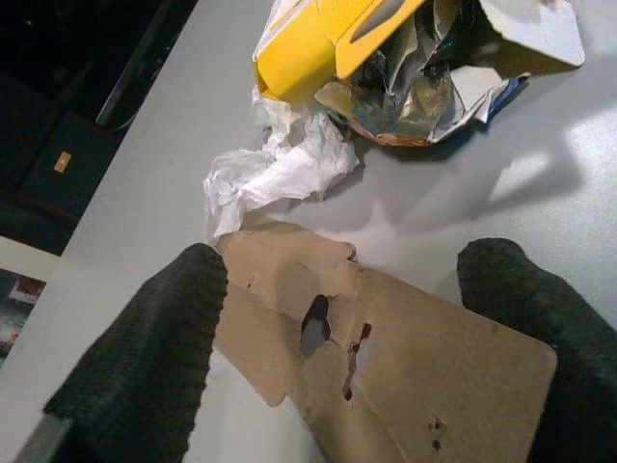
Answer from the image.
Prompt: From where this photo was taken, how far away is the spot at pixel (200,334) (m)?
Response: It's roughly 0.081 m from the lens.

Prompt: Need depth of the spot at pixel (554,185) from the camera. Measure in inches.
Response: 3.7 in or so.

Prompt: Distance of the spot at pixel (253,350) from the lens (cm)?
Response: Its depth is about 14.4 cm.

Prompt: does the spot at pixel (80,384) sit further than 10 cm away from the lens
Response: Nope

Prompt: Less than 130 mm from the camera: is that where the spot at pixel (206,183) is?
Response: Nope

